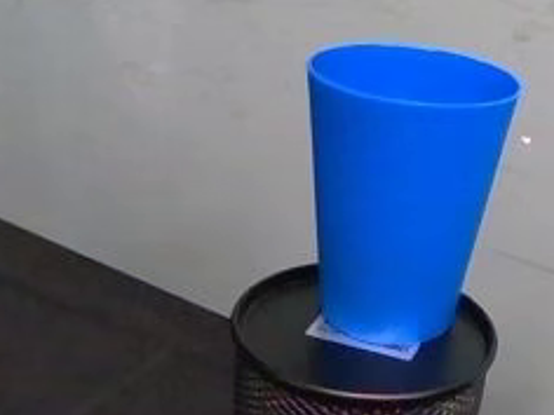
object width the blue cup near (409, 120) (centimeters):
5
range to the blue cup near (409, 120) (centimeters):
25
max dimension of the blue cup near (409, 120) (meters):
0.10
